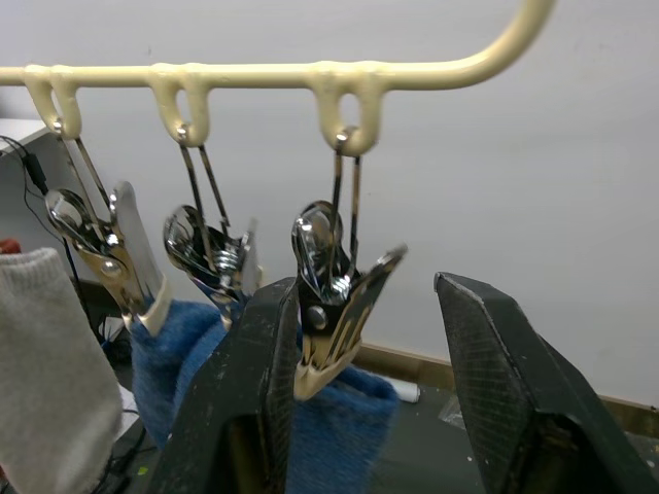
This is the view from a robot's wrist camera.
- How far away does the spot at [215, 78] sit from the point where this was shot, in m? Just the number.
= 0.143
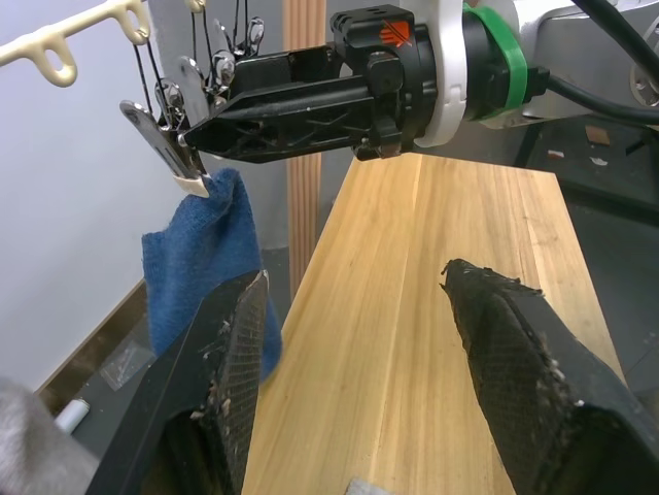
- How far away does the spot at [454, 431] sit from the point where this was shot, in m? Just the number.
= 0.280
